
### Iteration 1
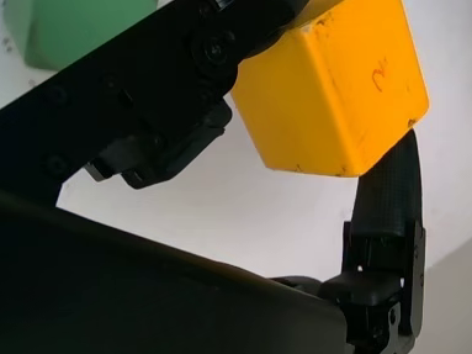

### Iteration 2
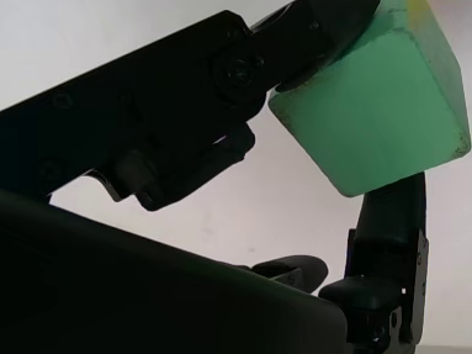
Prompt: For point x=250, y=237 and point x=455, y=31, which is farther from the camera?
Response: Point x=250, y=237

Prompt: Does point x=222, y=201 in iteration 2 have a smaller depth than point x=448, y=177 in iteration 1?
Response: Yep

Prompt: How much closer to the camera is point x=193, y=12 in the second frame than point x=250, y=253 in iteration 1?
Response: 5 in

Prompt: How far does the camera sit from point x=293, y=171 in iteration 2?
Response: 17 in

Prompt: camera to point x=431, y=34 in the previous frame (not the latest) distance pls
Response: 15 in

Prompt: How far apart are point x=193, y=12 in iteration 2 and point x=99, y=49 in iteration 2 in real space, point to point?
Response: 3 in

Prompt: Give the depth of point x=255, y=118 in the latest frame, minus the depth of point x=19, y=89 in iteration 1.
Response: 5 in

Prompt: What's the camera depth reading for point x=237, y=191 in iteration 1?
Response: 15 in

